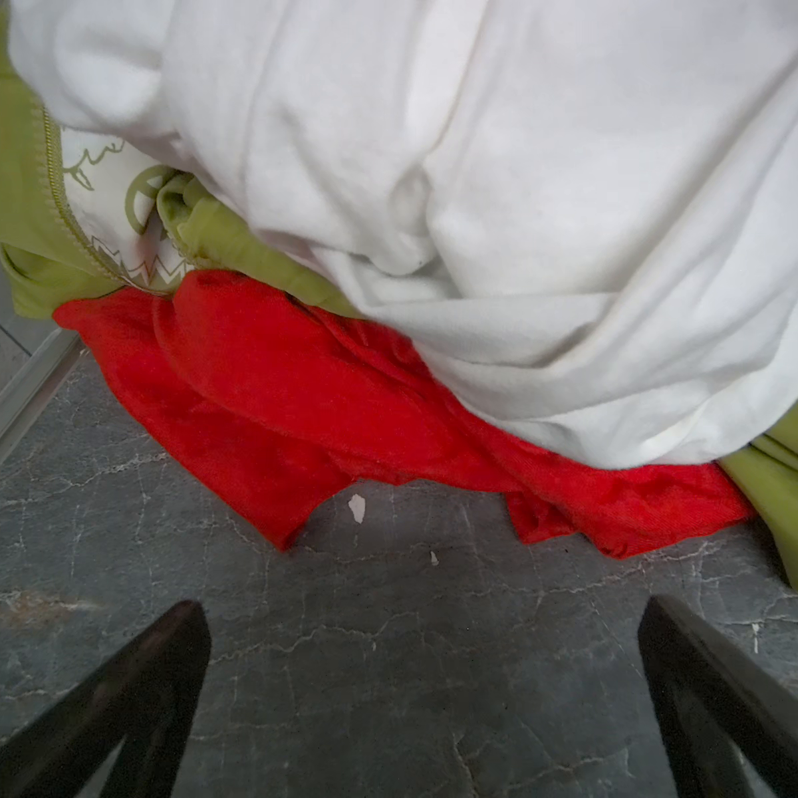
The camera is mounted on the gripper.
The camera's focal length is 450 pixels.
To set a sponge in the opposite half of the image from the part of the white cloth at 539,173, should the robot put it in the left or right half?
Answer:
left
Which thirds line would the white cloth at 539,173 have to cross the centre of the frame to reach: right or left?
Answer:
left
